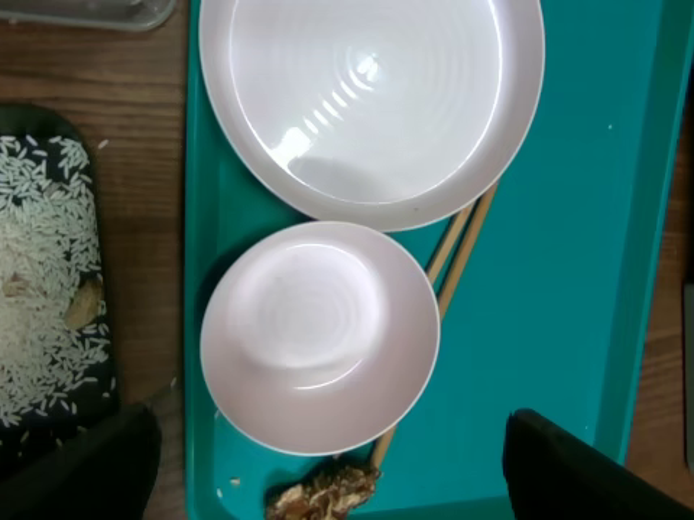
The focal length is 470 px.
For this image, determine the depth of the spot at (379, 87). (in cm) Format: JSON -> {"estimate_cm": 25.9}
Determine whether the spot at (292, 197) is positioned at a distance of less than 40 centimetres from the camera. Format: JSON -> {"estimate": true}
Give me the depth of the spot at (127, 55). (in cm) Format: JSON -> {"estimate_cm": 23.0}
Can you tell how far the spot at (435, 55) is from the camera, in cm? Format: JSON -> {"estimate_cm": 26.3}
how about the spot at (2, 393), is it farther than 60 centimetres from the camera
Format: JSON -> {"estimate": false}
